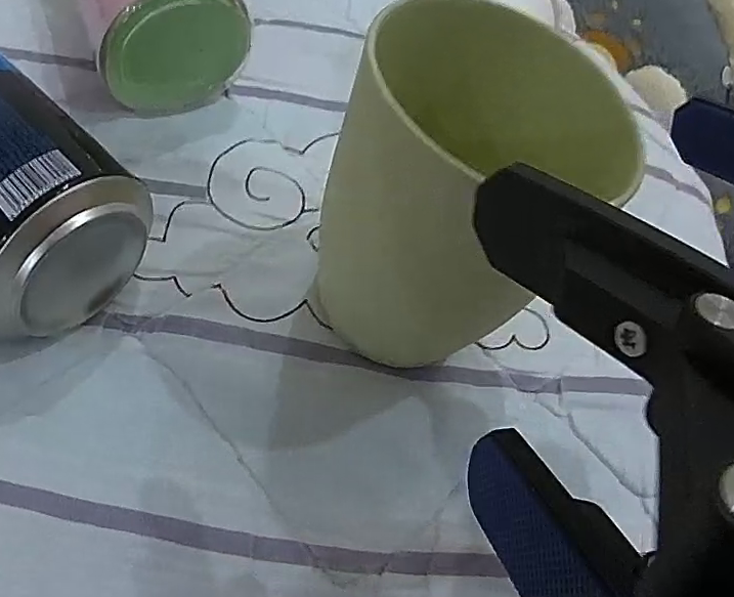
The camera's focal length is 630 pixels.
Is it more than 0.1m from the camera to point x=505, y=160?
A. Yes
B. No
A.
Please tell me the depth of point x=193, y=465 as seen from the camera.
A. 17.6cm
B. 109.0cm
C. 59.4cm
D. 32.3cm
A.
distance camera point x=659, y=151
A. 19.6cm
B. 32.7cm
B.
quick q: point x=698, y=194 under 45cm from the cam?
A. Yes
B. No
A.
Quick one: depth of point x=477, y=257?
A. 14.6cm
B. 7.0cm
A.
